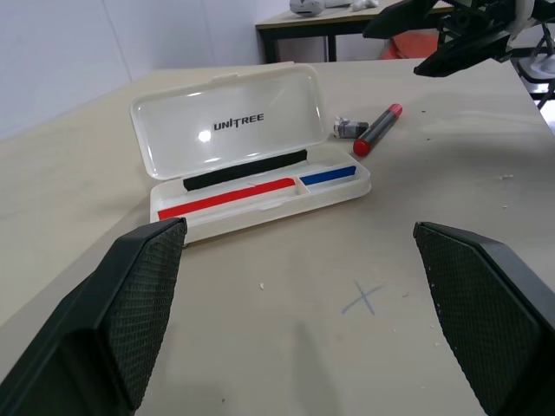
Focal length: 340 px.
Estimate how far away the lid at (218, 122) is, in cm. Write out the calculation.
Real size ≈ 17.9 cm
Endpoints: (138, 142), (321, 98)
Apparent size = √((321 - 138)² + (142 - 98)²) = 188 px
Depth = focal length × real size / apparent size = 340 × 17.9 / 188 = 32.4 cm
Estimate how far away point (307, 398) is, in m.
0.17
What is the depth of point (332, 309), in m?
0.20
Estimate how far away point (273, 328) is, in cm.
20.0
